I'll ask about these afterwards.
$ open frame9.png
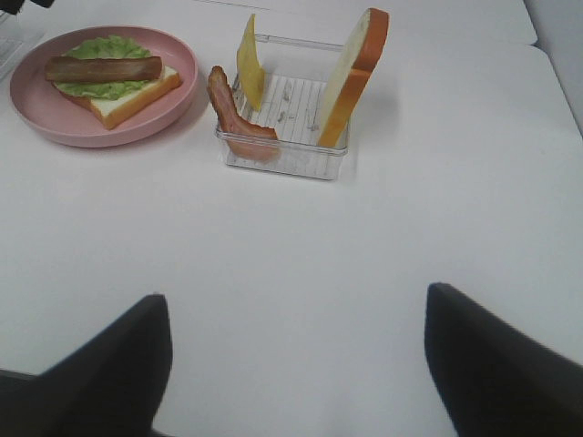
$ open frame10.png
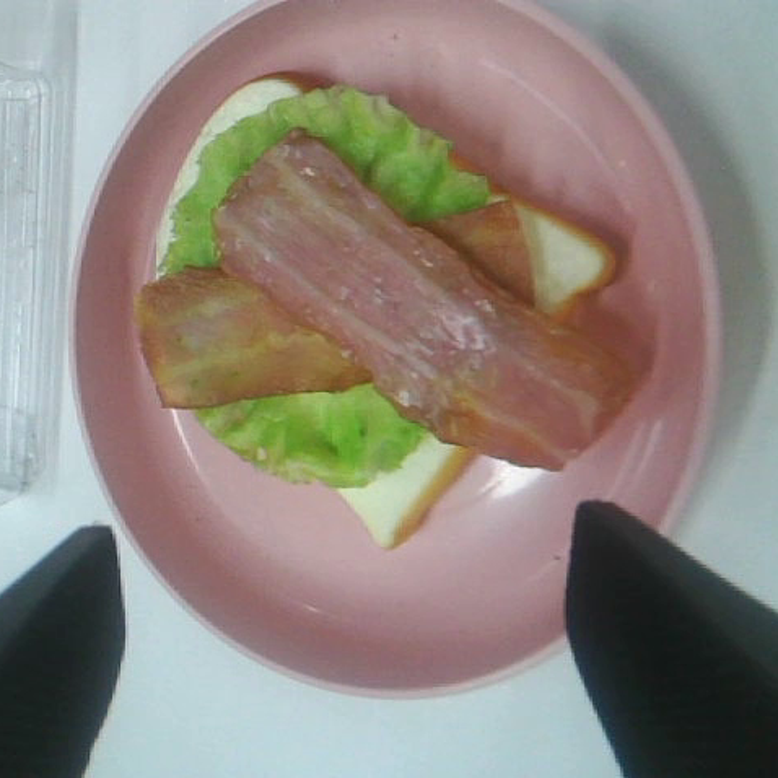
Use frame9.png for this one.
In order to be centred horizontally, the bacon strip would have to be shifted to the right.
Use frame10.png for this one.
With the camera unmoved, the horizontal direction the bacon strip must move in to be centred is left.
